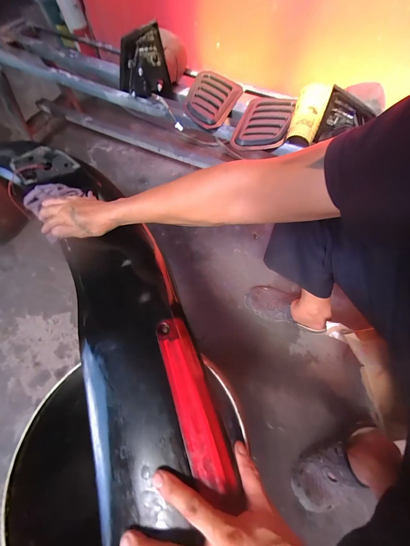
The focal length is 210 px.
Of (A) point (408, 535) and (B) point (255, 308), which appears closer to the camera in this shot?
(A) point (408, 535)

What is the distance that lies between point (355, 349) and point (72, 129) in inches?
57.19

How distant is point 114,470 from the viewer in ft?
0.802

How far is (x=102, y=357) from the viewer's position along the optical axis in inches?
11.75

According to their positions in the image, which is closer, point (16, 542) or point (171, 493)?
point (171, 493)

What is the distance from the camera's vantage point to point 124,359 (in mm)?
294

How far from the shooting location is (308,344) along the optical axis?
68.1cm

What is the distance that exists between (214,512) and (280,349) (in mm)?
518

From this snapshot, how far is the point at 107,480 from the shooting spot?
245 mm

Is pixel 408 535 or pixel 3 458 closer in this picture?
pixel 408 535

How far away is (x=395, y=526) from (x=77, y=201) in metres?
0.791

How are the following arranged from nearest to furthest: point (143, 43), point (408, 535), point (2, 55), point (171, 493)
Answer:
point (171, 493) → point (408, 535) → point (143, 43) → point (2, 55)

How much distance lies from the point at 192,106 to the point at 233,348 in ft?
2.455

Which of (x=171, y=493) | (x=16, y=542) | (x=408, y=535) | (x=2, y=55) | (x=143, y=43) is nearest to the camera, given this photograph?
(x=171, y=493)

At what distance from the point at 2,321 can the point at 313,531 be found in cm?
104.9

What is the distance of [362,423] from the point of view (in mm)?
565

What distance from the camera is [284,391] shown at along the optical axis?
2.023ft

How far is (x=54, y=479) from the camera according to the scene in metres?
0.315

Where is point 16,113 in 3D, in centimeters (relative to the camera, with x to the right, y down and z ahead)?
(-79.6, -67.5, 90.0)

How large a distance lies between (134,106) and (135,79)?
0.065m

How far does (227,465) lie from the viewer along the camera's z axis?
252 millimetres

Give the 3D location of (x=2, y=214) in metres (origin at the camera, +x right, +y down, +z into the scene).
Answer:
(-0.729, -0.212, 0.767)

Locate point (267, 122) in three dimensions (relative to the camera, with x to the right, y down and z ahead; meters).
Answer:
(0.175, -0.420, 0.593)
